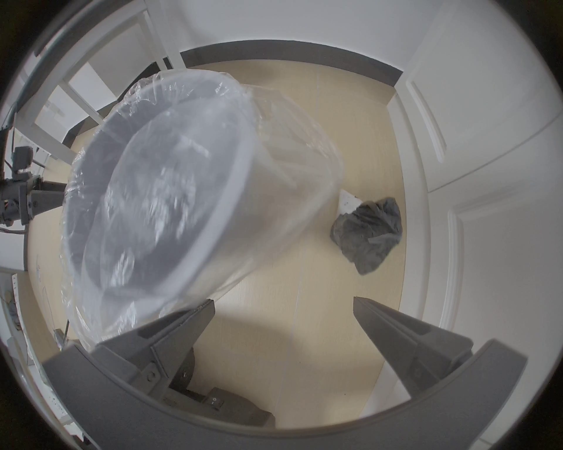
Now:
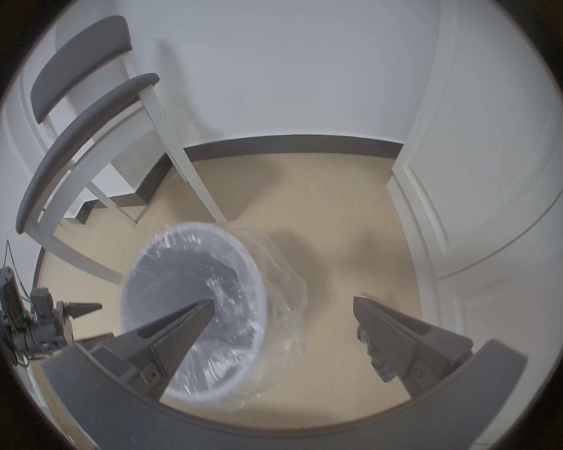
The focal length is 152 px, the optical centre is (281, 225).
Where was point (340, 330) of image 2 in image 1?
[311, 224]
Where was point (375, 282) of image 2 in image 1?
[358, 184]
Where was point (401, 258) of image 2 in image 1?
[390, 171]
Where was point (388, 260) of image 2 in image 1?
[376, 167]
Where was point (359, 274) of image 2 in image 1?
[342, 170]
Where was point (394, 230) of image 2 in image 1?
[387, 143]
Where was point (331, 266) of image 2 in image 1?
[311, 157]
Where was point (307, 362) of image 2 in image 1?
[269, 256]
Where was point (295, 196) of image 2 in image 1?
[284, 92]
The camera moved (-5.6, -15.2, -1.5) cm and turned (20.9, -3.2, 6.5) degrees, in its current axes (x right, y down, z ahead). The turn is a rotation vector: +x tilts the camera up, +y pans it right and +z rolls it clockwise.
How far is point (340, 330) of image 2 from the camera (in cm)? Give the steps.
Match in image 1: (311, 224)
Lens distortion: too large to triangulate
Depth ≈ 31.0 cm
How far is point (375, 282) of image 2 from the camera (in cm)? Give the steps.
Match in image 1: (358, 184)
Lens distortion: too large to triangulate
Depth ≈ 36.0 cm
